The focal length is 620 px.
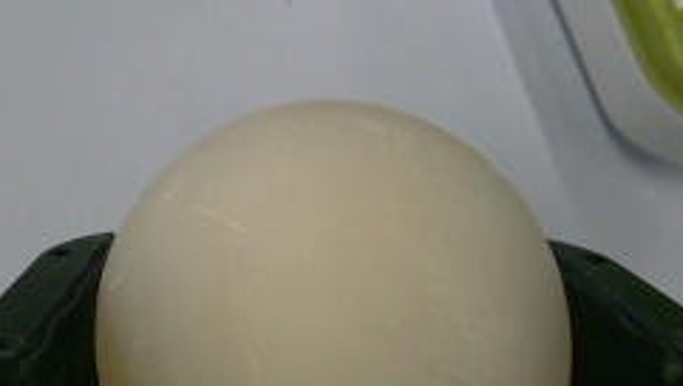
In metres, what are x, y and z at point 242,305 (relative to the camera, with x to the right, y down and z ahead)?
(-0.010, 0.012, 0.063)

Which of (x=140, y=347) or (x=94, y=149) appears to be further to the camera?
(x=94, y=149)

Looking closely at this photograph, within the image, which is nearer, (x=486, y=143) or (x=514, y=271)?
(x=514, y=271)

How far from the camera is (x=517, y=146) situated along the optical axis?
17.3 centimetres

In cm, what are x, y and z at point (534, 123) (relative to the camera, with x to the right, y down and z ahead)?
(5.1, -1.8, 17.5)

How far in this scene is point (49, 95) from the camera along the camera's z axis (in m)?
0.169

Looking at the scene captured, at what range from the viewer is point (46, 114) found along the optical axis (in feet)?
0.548

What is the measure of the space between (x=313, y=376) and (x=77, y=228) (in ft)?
0.384

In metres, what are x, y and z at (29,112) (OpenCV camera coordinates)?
(-0.089, -0.023, 0.167)

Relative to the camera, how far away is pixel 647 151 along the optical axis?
0.174 metres

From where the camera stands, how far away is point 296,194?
6.7cm

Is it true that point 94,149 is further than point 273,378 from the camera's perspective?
Yes

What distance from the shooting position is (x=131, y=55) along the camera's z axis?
17.5 cm

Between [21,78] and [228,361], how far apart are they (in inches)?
5.70

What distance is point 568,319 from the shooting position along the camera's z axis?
7.5 centimetres

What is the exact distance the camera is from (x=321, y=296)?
63mm

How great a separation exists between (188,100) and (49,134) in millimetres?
40

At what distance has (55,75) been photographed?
0.563 feet

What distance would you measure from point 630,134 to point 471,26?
0.052m

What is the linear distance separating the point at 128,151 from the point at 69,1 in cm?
5.4

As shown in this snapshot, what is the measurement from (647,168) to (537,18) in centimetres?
5.1
